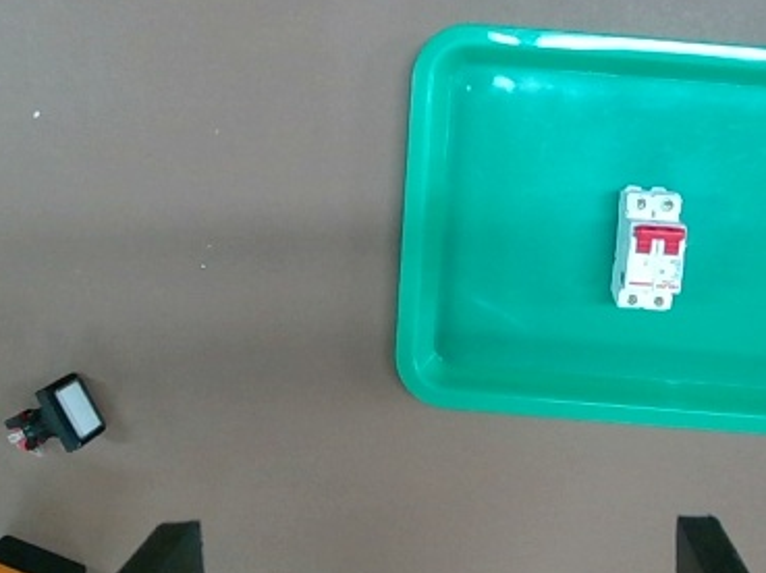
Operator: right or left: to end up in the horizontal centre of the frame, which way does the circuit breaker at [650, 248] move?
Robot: left
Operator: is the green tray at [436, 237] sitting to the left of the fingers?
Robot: yes
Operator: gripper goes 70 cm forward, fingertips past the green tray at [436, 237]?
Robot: yes
